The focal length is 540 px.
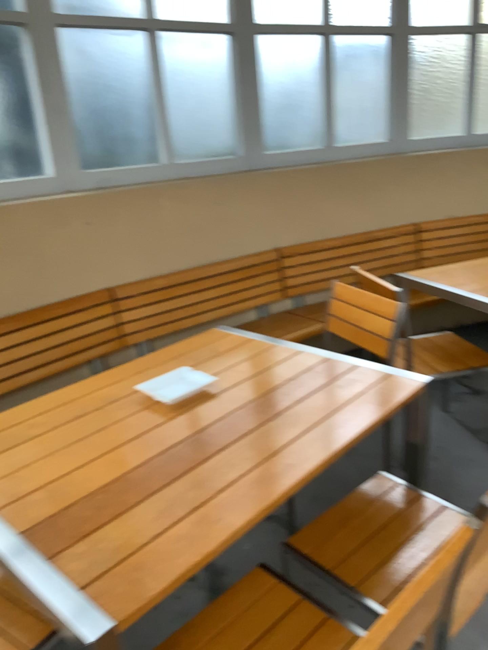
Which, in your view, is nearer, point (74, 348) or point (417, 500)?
point (417, 500)

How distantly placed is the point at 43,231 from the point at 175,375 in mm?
1153

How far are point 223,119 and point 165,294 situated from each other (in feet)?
3.63

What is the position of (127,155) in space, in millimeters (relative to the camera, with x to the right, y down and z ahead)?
(-608, -857, 2861)

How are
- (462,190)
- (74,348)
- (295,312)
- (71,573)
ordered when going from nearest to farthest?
(71,573) → (74,348) → (295,312) → (462,190)

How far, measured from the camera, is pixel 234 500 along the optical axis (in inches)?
45.4

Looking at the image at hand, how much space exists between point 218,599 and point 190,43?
2740 mm

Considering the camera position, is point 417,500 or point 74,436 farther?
point 417,500

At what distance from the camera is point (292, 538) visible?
1485mm

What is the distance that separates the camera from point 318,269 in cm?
349

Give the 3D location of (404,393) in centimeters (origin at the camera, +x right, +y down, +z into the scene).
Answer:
(49, 23, 166)

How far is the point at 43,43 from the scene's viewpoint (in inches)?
96.7

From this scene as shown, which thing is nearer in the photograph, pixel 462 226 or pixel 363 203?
pixel 363 203

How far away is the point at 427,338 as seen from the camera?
2.67 metres

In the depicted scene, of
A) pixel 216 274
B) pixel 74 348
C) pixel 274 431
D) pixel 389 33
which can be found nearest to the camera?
pixel 274 431

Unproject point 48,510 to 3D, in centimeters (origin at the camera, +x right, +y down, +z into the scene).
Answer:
(-41, 41, 115)

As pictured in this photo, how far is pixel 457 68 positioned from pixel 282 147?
1424 mm

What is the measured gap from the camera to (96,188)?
269 centimetres

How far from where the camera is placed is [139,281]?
2.82 metres

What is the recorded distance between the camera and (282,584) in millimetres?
1559

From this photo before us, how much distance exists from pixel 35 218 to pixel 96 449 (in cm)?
142

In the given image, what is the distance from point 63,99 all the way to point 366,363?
6.24ft

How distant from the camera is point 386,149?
365cm
